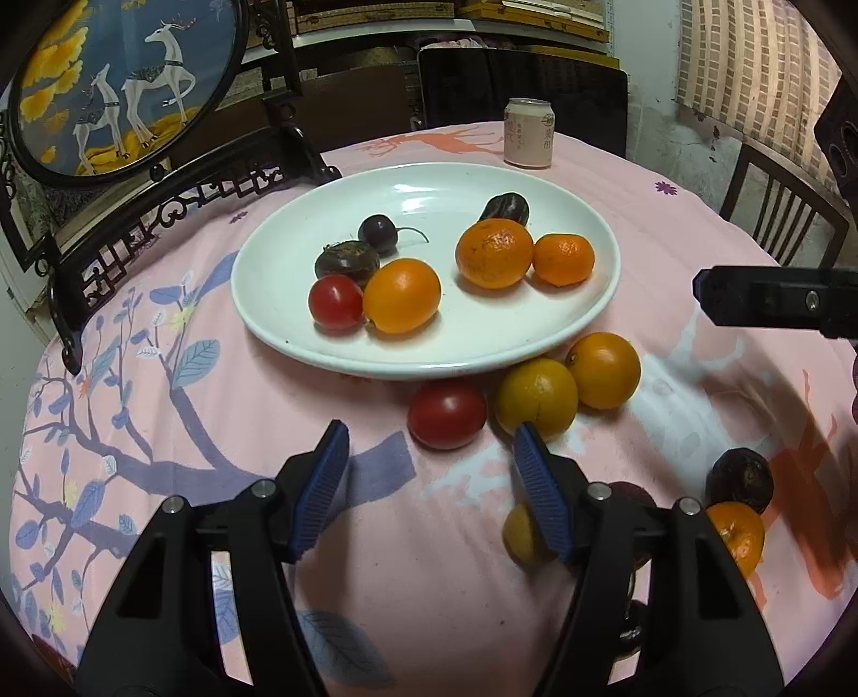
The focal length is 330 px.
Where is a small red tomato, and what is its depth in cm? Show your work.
Location: (448, 412)
Opposite edges: (408, 414), (487, 414)
Size in pixels = 487 - 408 = 79 px
Physical size ≈ 3.2 cm
Distance from the camera = focal length · physical size / size in pixels = 330 · 3.2 / 79 = 13.4 cm
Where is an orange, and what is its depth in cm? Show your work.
Location: (496, 250)
Opposite edges: (455, 254), (533, 254)
Size in pixels = 533 - 455 = 78 px
Physical size ≈ 4.4 cm
Distance from the camera = focal length · physical size / size in pixels = 330 · 4.4 / 78 = 18.6 cm
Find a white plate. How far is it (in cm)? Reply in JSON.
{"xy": [487, 330], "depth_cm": 17.3}
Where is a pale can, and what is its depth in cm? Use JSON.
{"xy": [529, 119], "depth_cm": 31.5}
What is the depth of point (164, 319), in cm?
21.0
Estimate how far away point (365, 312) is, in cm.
15.9
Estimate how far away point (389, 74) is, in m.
0.804
